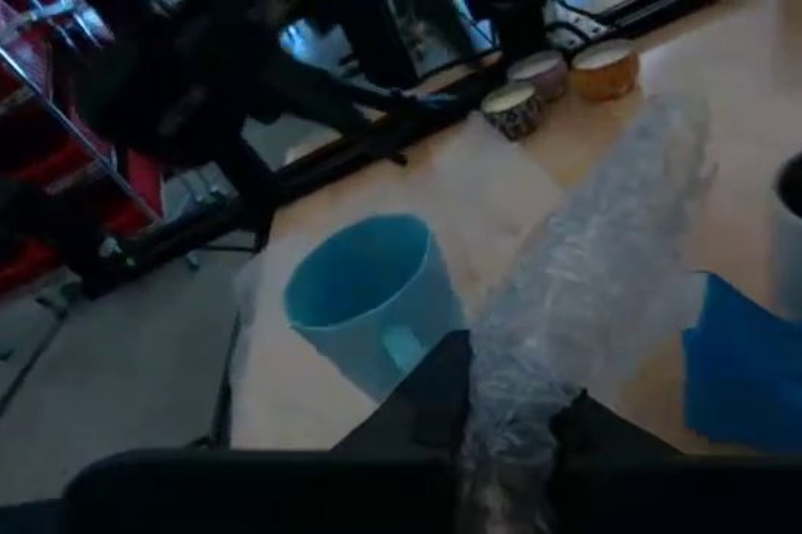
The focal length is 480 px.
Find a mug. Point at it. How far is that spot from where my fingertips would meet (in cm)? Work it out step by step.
Where the fingertips would meet: at (471, 351), depth ≈ 10.9 cm
Mug: at (391, 312), depth ≈ 23.1 cm
Ahead = object depth − fingertip depth = 23.1 − 10.9 = 12.2 cm
Right of the fingertips ≈ -2.7 cm
Down from the fingertips ≈ 0.2 cm
Distance = √(ahead² + right² + down²) = √(12.2² + (-2.7)² + 0.2²) = 12.5 cm
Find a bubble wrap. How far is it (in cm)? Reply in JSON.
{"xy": [579, 275], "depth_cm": 9.2}
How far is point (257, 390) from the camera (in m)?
0.37
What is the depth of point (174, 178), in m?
2.87
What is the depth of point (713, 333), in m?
0.19
